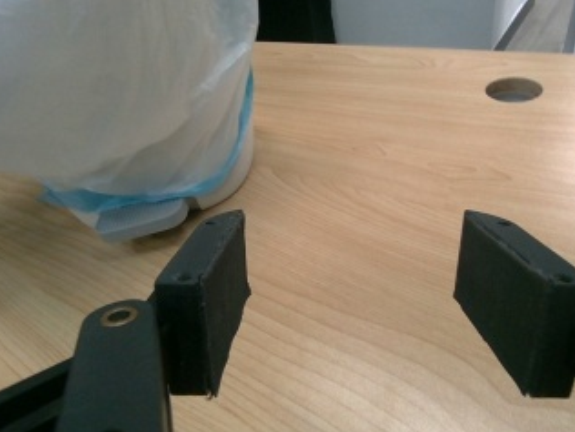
The estimated depth of the bagged bin at pixel <88, 97> from the camera is 22.8 cm.
The camera is separated from pixel <19, 186> by 43.7 cm.
Measured from the camera, pixel <423, 385> is 18.9 cm away.
Pixel <386, 312> has a depth from the camera of 22.3 cm.
By my estimate, pixel <366, 166> is 32.4 cm from the camera.
Pixel <384, 334> and the bagged bin at pixel <88, 97> sit about 21.0 cm from each other.
From the camera, pixel <302, 104> is more distant than pixel <384, 334> by 21.7 cm.
